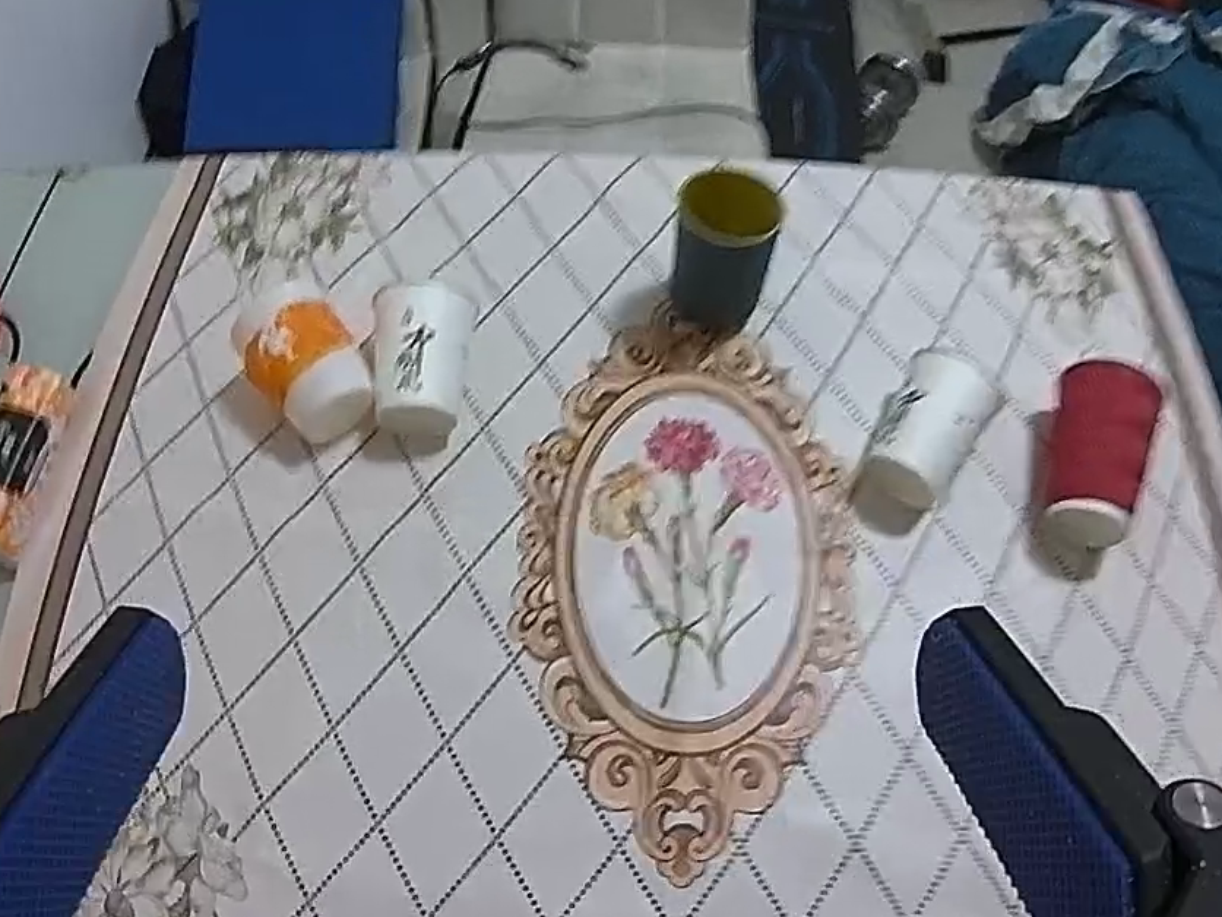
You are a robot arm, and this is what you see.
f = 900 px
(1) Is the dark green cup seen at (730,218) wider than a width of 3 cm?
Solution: yes
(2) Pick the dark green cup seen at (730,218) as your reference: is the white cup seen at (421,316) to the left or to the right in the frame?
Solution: left
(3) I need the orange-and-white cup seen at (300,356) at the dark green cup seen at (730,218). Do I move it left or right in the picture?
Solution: right
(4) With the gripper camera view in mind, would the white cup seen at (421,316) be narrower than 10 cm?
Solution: yes
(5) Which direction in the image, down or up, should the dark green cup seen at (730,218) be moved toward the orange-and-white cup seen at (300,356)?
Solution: down
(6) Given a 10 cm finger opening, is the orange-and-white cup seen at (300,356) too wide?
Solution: no
